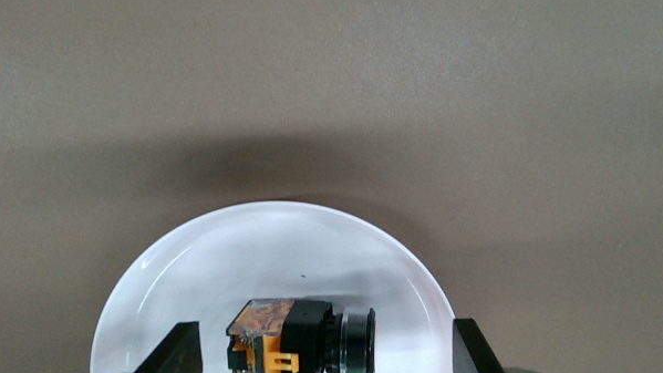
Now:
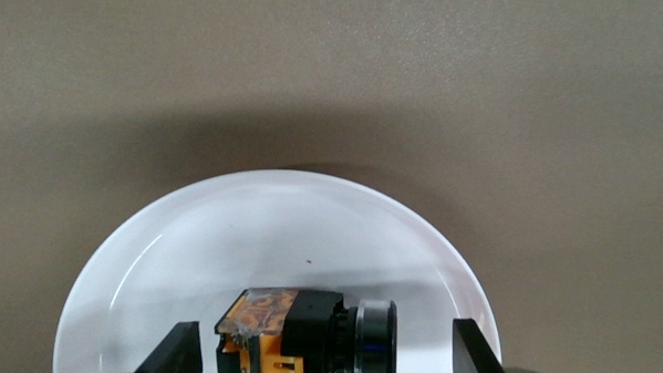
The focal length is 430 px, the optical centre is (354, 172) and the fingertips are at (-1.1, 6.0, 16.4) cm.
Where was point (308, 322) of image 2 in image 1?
[302, 325]
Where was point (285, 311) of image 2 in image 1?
[283, 317]
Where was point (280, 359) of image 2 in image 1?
[279, 355]
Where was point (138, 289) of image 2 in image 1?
[160, 300]
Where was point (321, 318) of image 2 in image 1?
[313, 322]
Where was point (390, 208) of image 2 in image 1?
[371, 232]
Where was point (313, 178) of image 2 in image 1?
[306, 207]
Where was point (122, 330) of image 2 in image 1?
[146, 334]
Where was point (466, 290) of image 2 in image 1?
[434, 299]
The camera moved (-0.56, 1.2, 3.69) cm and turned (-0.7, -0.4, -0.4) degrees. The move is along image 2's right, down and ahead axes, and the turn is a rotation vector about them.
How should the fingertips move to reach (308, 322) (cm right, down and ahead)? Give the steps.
Same point in image 1: (302, 325)
Lens distortion: small
Without the rotation = (302, 325) rotated by (0.7, 0.4, 0.4) degrees = (304, 319)
Shift in x = 304 - 308 = -4 px, too small to triangulate
Depth by eye ≈ 16.0 cm
Right of the camera = (x - centre x) × depth / focal length = (308 - 354) × 16.0 / 430 = -1.7 cm
Down from the camera = (y - centre y) × depth / focal length = (322 - 172) × 16.0 / 430 = 5.6 cm
Offset = (right, down, depth) - fingertips = (-1.7, 5.6, 16.0) - (-1.1, 6.0, 16.4) = (-0.6, -0.4, -0.4) cm
Is that point where the fingertips would close? yes
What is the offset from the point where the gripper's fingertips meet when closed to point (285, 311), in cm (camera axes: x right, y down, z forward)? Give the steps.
Same point in image 1: (283, 317)
Lens distortion: small
Without the rotation = (283, 317) rotated by (0.7, 0.4, 0.4) degrees = (285, 311)
Shift in x = 285 - 285 = 0 px, too small to triangulate
Depth by eye ≈ 16.7 cm
Right of the camera = (x - centre x) × depth / focal length = (285 - 354) × 16.7 / 430 = -2.7 cm
Down from the camera = (y - centre y) × depth / focal length = (311 - 172) × 16.7 / 430 = 5.4 cm
Offset = (right, down, depth) - fingertips = (-2.7, 5.4, 16.7) - (-1.1, 6.0, 16.4) = (-1.6, -0.6, 0.3) cm
Is that point where the fingertips would close? yes
